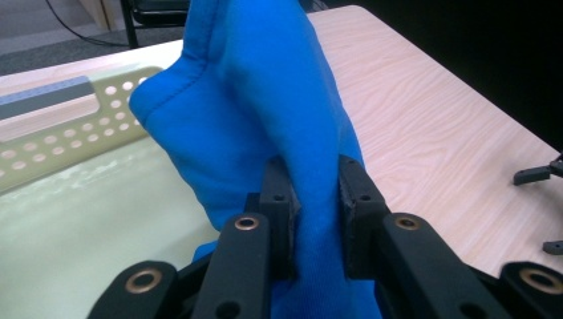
Could you check if pixel (426, 231) is closer to the camera than 5.2 in? Answer yes or no.
Answer:
Yes
Which one is deeper in the image, pixel (61, 227) or pixel (480, 157)?
Answer:
Pixel (480, 157)
Pixel (191, 84) is how far from the camera, in inches?
Answer:
About 4.8 in
